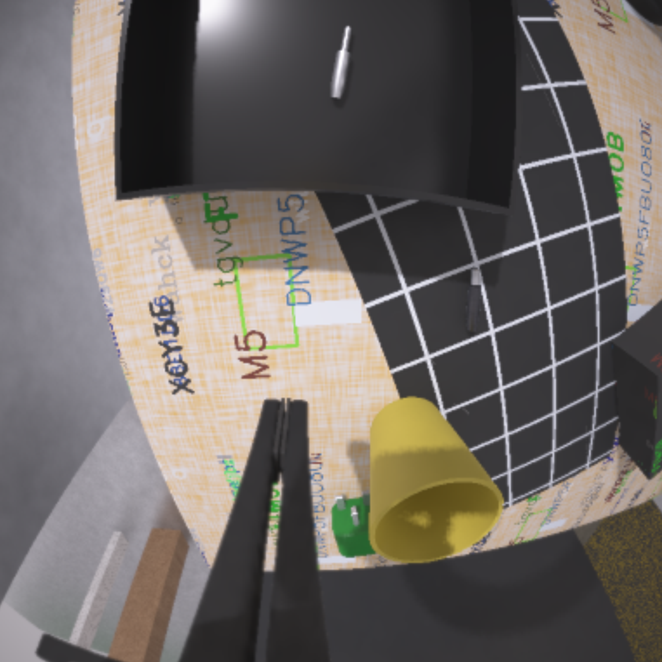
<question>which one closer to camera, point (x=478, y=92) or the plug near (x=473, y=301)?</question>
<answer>Point (x=478, y=92)</answer>
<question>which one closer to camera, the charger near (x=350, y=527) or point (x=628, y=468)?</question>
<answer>The charger near (x=350, y=527)</answer>
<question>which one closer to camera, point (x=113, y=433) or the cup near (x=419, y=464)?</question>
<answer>The cup near (x=419, y=464)</answer>
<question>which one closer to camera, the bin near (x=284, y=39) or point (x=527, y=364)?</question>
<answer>The bin near (x=284, y=39)</answer>
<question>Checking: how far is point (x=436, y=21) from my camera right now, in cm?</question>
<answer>14.6 cm</answer>
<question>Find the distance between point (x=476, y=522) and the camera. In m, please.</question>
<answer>0.182 m</answer>
